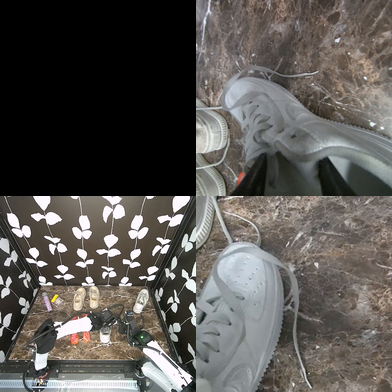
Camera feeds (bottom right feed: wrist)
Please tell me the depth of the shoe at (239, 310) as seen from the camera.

About 21.9 centimetres.

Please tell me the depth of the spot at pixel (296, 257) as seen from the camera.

About 31.2 centimetres.

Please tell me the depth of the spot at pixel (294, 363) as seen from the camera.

About 25.2 centimetres.

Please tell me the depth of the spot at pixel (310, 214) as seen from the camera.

About 33.6 centimetres.

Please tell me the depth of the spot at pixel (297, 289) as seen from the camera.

About 29.2 centimetres.

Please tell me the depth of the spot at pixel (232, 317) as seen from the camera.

About 21.3 centimetres.

